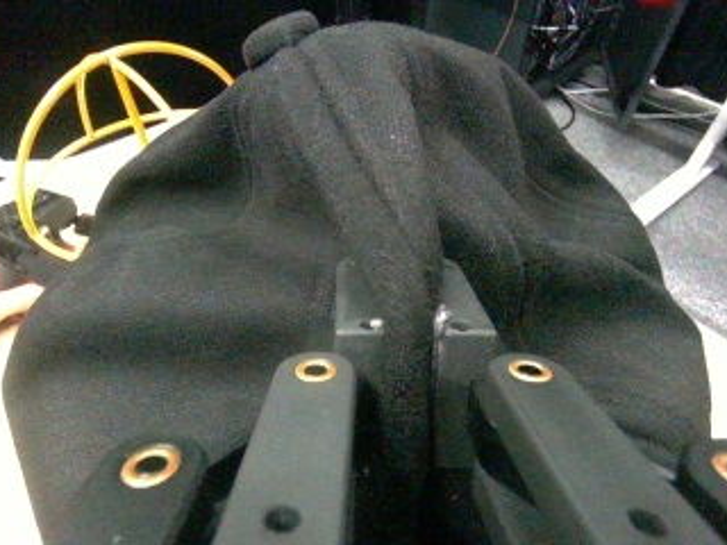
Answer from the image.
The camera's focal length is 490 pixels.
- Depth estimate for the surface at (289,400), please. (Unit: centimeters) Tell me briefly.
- I'd say 6.8 centimeters.
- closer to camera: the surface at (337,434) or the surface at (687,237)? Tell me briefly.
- The closer one is the surface at (337,434).
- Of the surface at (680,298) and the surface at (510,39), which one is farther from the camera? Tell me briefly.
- The surface at (510,39) is the more distant one.
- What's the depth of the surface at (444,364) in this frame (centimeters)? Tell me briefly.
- 8.3 centimeters, roughly.
